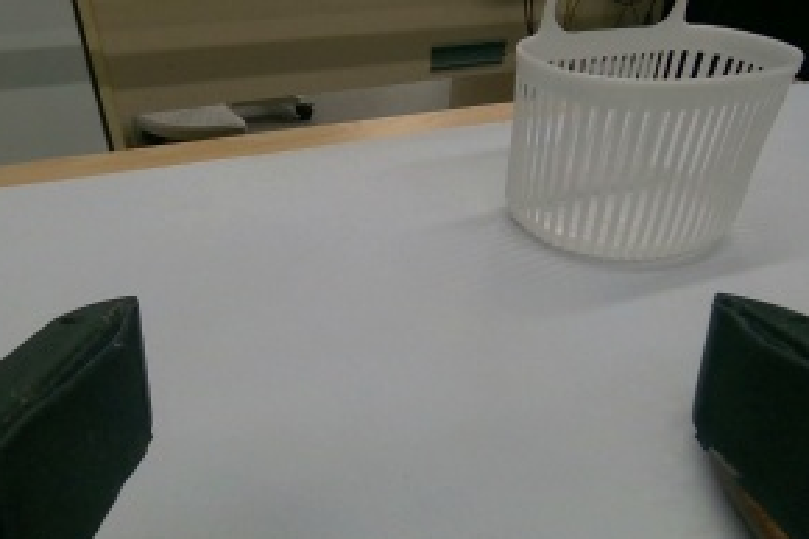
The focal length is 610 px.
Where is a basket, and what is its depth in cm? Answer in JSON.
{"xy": [648, 104], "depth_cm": 25.8}
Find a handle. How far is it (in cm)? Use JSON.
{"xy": [548, 26], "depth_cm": 30.9}
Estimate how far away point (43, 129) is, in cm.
129.0
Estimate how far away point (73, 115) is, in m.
1.296
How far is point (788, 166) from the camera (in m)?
0.410
